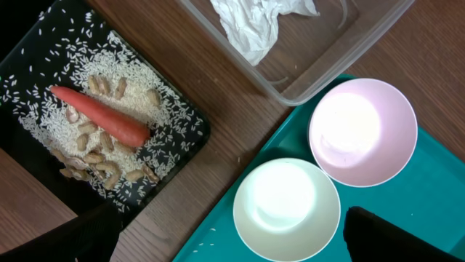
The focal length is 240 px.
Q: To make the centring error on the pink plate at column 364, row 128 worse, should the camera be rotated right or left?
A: left
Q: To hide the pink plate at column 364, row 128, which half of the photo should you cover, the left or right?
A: right
